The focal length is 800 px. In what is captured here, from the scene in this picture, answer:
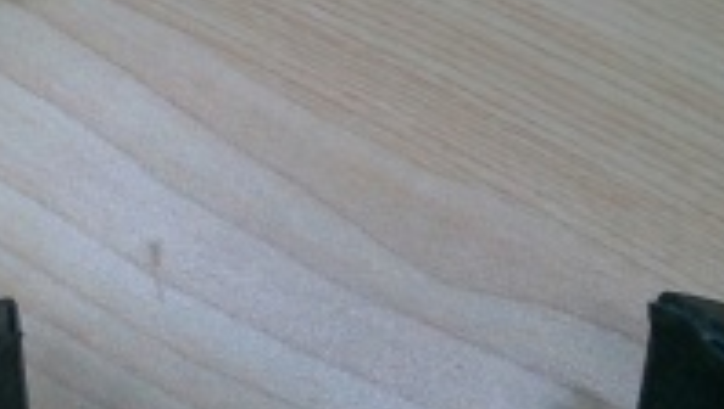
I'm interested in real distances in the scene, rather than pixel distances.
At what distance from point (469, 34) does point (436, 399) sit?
69mm

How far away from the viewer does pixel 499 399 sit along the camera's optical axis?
0.353ft

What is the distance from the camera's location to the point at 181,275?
0.370 ft

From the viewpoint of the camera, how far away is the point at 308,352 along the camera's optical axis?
0.355 ft

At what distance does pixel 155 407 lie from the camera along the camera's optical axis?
3.98 inches

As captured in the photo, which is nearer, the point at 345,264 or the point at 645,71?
the point at 345,264

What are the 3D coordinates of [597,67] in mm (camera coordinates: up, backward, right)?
(23, -145, 40)

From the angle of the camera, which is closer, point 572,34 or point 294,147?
point 294,147

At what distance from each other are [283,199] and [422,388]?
0.036 meters

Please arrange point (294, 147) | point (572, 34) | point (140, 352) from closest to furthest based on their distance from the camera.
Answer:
point (140, 352), point (294, 147), point (572, 34)

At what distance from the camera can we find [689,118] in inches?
5.52

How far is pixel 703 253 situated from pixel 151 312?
0.269 ft

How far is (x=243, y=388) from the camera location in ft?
0.341

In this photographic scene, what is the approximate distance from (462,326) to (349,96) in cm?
4.5

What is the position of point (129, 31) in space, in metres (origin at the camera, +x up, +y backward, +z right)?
(0.030, -0.139, -0.041)

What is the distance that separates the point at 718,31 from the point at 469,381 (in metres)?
0.085

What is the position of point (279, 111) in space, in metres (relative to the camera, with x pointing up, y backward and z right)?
(0.015, -0.132, -0.014)

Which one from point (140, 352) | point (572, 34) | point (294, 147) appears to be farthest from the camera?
point (572, 34)

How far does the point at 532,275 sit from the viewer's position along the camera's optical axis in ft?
0.391

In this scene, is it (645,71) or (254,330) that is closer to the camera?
(254,330)

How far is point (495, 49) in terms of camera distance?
0.476 ft

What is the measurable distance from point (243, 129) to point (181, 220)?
0.020 m

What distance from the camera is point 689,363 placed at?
0.081 meters
